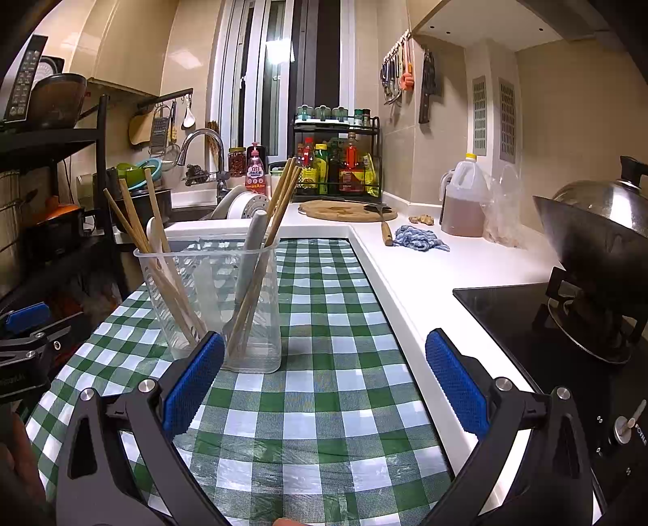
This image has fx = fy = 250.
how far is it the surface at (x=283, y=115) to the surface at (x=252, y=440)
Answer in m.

1.352 m

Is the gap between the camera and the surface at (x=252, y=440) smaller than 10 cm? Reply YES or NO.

NO

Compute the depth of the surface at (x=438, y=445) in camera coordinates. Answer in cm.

16.9 cm

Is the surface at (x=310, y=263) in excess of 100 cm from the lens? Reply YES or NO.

NO

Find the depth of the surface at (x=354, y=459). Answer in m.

0.166 m

